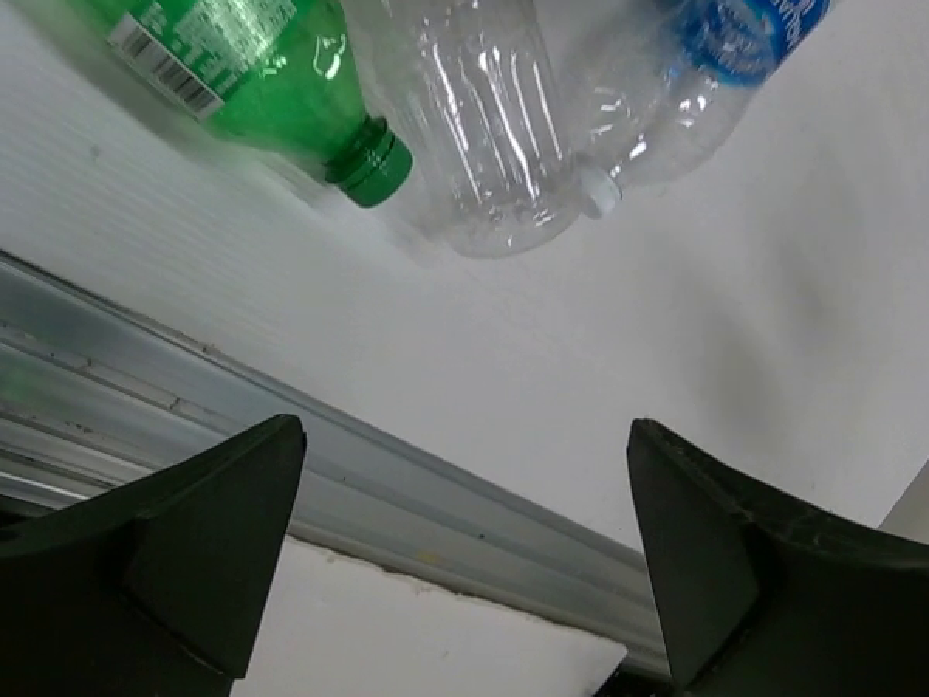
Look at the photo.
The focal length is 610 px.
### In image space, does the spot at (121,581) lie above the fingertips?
No.

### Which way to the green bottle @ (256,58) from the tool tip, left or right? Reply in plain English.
With respect to the fingers, the green bottle @ (256,58) is located on the left.

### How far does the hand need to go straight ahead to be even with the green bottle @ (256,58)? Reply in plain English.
The forward offset of the green bottle @ (256,58) from the gripper's fingertips along the tool axis is 99 millimetres.

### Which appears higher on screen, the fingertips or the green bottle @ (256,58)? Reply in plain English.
The green bottle @ (256,58) is higher in the picture.

